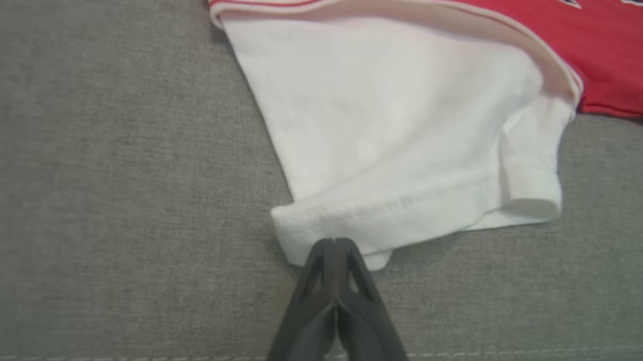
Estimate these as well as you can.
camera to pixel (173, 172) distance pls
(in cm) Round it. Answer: 11 centimeters
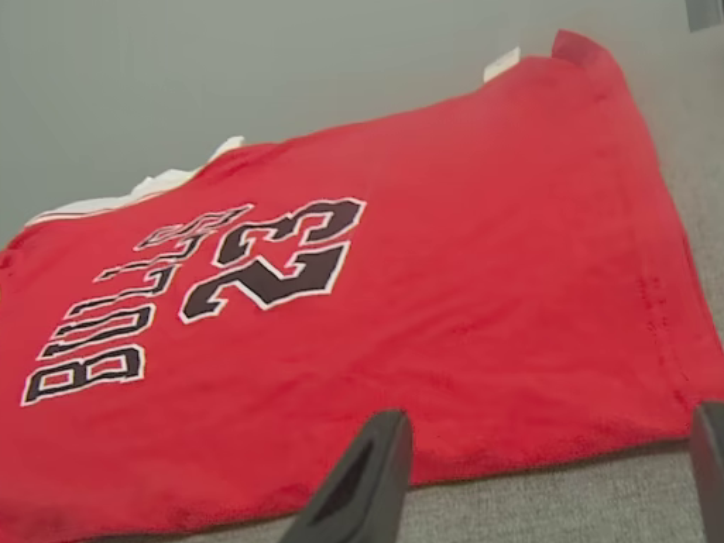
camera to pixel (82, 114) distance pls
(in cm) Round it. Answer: 93 centimeters
